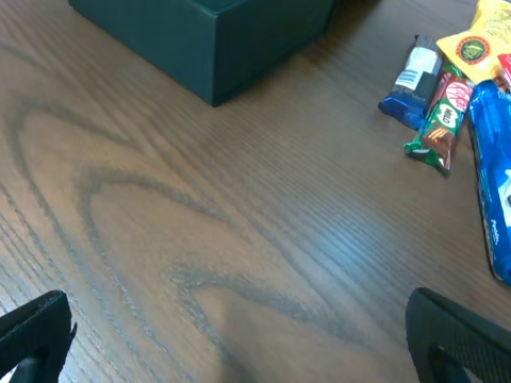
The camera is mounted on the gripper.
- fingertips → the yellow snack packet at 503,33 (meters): 0.40
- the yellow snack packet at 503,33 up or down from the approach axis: up
